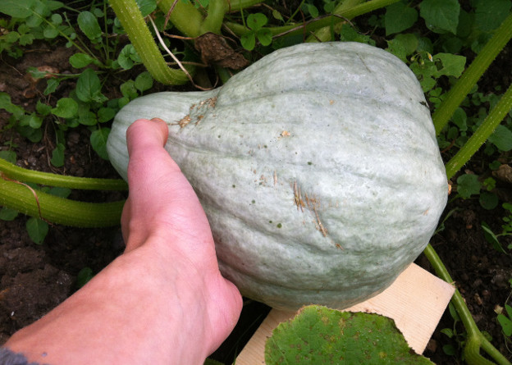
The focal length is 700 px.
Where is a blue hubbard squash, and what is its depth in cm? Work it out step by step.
Pixel: (307, 171)
Edges: (125, 107), (437, 217)
Size in pixels = sqrt((437 - 125)**2 + (217 - 107)**2) = 331 px
Real size ~ 30.0 cm
Distance from the camera = focal length * real size / size in pixels = 700 * 30.0 / 331 = 63.4 cm
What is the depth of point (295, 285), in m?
0.64
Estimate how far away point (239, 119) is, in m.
0.65
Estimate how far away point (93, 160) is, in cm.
86.4
